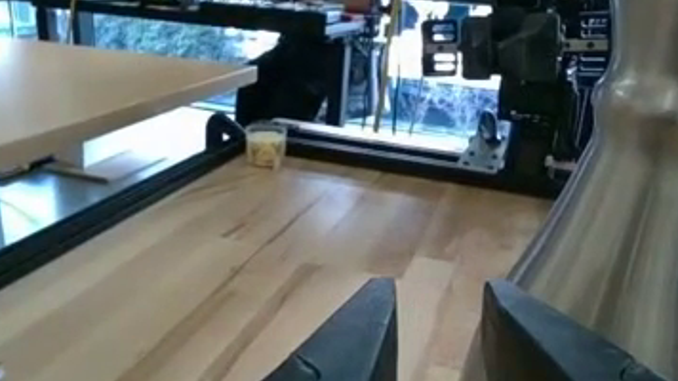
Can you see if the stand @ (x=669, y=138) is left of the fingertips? No.
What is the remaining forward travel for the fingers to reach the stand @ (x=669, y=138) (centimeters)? The stand @ (x=669, y=138): 3.4 centimeters.
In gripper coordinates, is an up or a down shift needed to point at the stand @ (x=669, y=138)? The gripper should go up.
